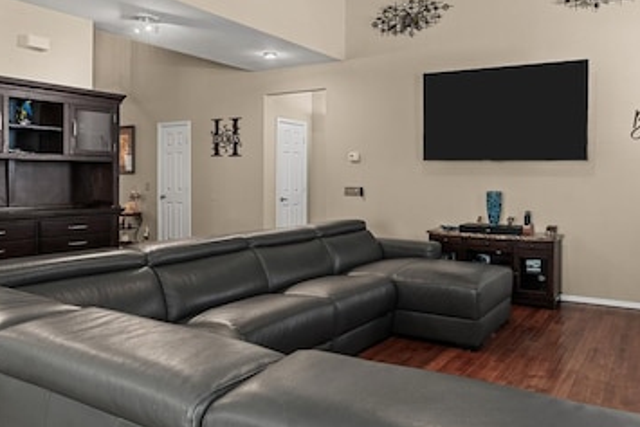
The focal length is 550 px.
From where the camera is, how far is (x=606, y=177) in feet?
16.2

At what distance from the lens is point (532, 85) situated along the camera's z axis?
5197 mm

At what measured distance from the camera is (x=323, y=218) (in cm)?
688

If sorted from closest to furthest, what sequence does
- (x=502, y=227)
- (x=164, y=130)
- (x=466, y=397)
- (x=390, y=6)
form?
(x=466, y=397) < (x=502, y=227) < (x=390, y=6) < (x=164, y=130)

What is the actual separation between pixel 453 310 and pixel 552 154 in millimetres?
2315

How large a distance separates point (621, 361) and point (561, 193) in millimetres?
2051

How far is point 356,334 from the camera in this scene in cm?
356

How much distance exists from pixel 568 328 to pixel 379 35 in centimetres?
374

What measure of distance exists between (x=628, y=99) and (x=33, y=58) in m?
5.26

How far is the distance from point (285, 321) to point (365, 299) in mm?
749

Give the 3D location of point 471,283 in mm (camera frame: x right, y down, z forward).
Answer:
(1029, 467, 3691)

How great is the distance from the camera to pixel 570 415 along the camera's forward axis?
1.02 metres

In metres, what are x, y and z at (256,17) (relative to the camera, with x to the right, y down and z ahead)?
(-0.56, -1.80, 5.00)

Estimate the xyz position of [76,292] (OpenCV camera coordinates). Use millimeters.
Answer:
(-1154, 372, 2753)

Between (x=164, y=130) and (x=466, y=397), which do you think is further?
(x=164, y=130)

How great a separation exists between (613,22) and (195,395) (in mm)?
5147

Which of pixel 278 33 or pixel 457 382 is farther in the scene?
pixel 278 33

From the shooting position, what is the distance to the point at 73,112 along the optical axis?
4.87m

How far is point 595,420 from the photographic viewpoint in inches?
39.5

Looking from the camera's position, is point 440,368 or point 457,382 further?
point 440,368

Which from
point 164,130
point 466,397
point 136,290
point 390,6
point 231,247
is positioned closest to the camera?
point 466,397

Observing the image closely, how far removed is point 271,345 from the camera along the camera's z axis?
2907 millimetres

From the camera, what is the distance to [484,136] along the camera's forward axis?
5.50 metres
